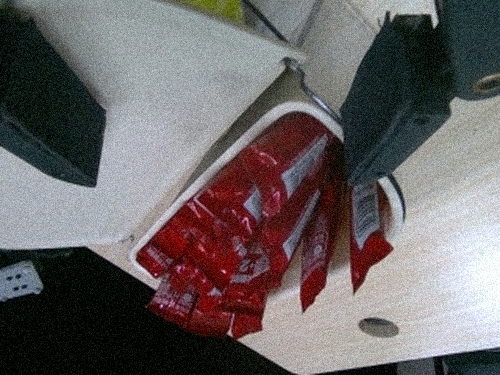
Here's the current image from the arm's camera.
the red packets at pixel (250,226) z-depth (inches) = 5.3
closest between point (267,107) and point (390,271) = point (267,107)
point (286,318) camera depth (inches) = 19.0
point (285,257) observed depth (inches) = 5.4
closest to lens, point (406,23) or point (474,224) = point (406,23)
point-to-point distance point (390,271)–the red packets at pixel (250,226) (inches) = 10.6
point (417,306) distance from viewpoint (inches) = 14.8
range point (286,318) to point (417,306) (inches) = 7.1
